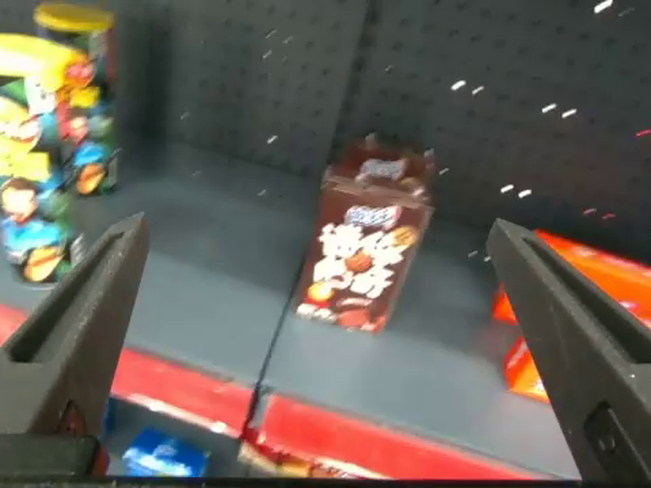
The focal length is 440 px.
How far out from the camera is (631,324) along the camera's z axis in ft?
0.284

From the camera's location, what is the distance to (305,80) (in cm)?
48.8

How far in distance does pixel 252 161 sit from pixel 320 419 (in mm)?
331

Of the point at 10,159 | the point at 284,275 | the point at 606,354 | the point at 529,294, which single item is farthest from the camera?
the point at 284,275

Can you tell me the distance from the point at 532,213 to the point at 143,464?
56.0 cm

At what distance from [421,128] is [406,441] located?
0.318 m

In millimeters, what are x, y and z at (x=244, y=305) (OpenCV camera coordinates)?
(-76, 58, 408)

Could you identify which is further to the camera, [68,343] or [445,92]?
[445,92]

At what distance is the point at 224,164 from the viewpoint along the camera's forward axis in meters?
0.553

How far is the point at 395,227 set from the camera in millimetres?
349

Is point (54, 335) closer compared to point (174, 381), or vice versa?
point (54, 335)

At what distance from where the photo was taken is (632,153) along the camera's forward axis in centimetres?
47.7

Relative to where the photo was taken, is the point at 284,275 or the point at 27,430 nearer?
the point at 27,430

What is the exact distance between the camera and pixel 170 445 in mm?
556

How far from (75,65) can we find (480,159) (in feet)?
1.392

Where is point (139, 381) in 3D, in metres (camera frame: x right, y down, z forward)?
(-0.150, 0.110, 0.342)

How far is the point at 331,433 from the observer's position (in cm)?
33.7

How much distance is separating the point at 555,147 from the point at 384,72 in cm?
19.5

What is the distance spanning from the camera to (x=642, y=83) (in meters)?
0.446

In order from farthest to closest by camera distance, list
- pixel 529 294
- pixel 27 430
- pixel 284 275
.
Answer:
1. pixel 284 275
2. pixel 529 294
3. pixel 27 430

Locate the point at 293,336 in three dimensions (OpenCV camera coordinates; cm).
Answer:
(-3.0, 8.2, 39.0)

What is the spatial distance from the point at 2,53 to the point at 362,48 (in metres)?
0.322

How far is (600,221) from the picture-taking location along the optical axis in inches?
20.47
